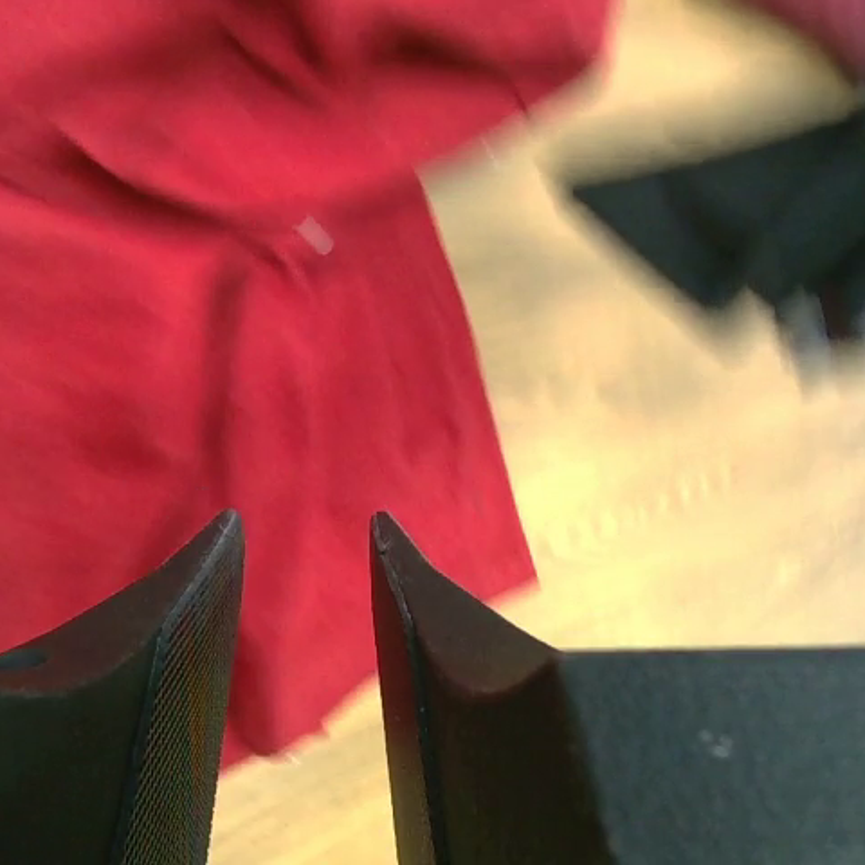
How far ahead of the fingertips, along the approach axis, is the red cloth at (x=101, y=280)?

approximately 10.9 centimeters

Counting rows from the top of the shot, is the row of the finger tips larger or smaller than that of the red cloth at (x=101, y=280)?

larger

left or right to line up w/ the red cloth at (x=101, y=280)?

left

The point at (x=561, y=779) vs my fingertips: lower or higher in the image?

lower

